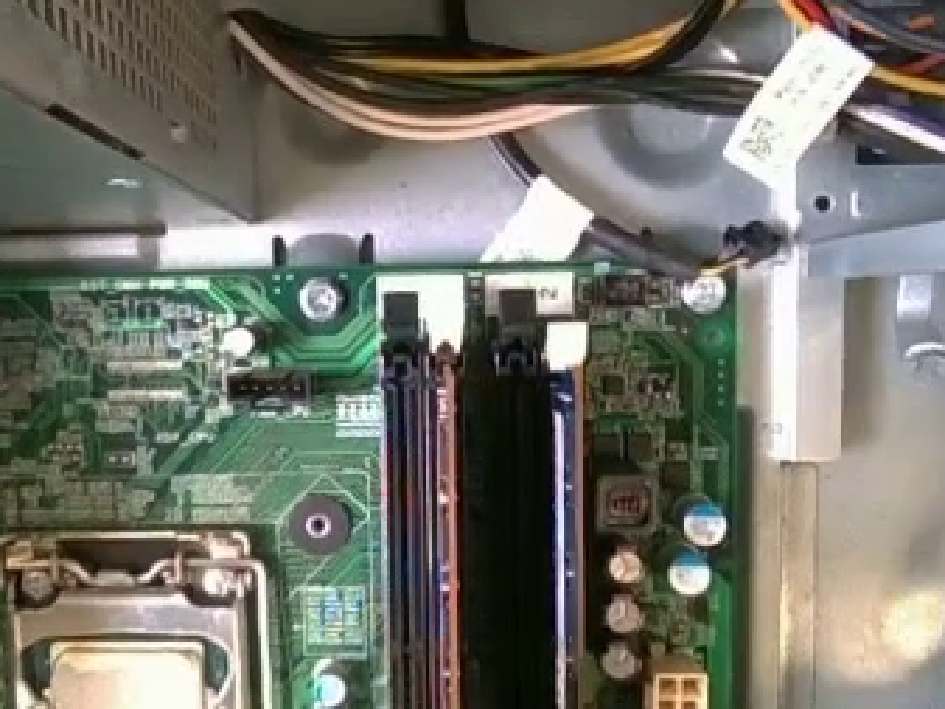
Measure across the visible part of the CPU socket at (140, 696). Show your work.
Physical span ≈ 4.7 cm
Opposite edges: (15, 696), (256, 696)
Apparent span = 256 - 15 = 241 px
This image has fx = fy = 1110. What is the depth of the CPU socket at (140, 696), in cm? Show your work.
Depth = focal length * physical span / apparent span = 1110 * 4.7 / 241 = 21.6 cm
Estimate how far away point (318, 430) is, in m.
0.214
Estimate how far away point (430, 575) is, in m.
0.199
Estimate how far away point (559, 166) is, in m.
0.217
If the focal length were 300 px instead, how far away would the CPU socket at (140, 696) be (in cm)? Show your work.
Depth = focal length * physical span / apparent span = 300 * 4.7 / 241 = 5.9 cm
